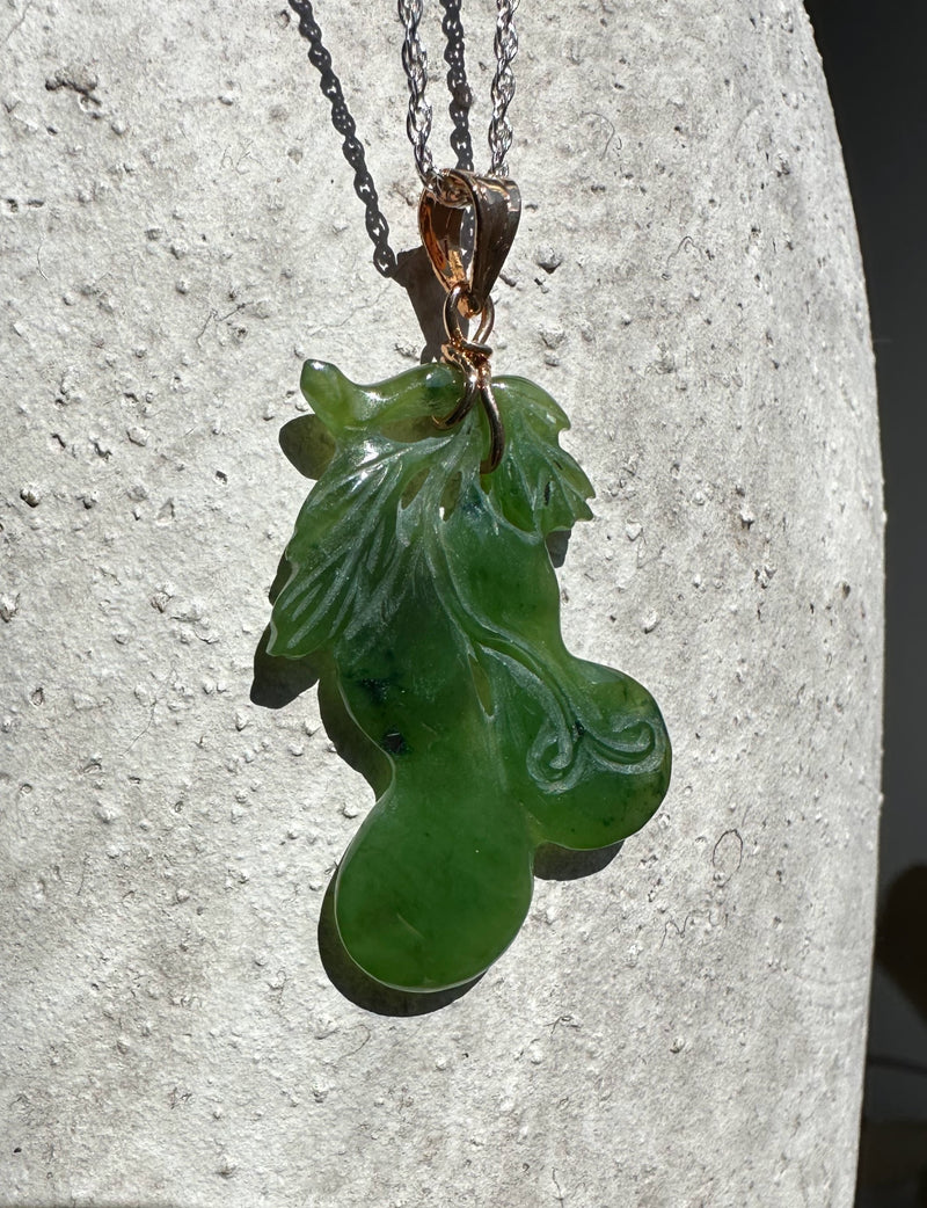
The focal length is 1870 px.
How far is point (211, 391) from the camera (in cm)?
9.9
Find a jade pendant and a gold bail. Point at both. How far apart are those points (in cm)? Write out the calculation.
Jade pendant: pixel (457, 670), depth ≈ 10.4 cm
Gold bail: pixel (484, 231), depth ≈ 10.1 cm
Difference across the image ≈ 2.4 cm
Depth difference = 10.4 - 10.1 = 0.3 cm
Total distance = sqrt(difference across the image^2 + depth difference^2) = sqrt(2.4^2 + 0.3^2) = 2.4 cm
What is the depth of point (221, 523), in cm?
9.9
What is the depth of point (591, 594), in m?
0.105
